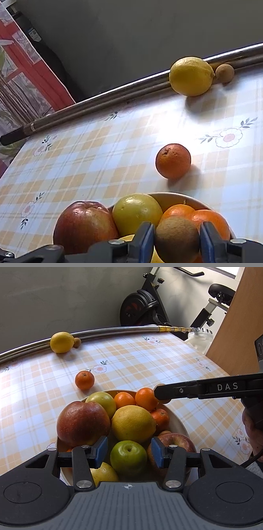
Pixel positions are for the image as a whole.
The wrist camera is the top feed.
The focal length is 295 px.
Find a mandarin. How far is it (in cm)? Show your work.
Pixel: (173, 160)
Edge pixels: (160, 174), (186, 148)
Apparent size = √((186 - 160)² + (174 - 148)²) = 37 px
Actual size ≈ 3.8 cm
Depth = focal length · actual size / apparent size = 295 · 3.8 / 37 = 30.3 cm
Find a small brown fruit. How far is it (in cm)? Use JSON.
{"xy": [225, 72], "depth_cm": 39.5}
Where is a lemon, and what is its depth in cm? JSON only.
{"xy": [191, 76], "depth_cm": 38.6}
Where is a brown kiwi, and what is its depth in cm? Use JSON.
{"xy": [177, 239], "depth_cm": 12.3}
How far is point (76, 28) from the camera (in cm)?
152.7
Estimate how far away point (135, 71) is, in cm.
166.0
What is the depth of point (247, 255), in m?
0.088
